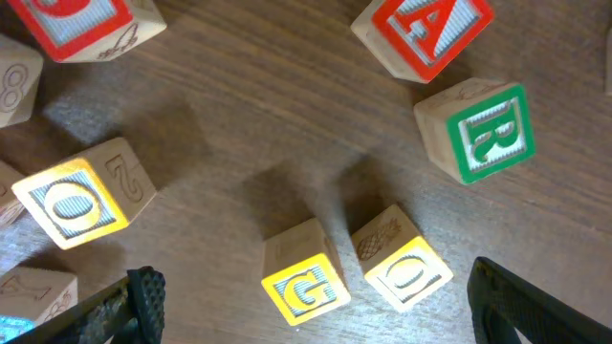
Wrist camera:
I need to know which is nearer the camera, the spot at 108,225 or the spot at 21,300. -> spot at 108,225
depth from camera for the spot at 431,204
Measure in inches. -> 6.2
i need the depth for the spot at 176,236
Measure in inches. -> 6.1
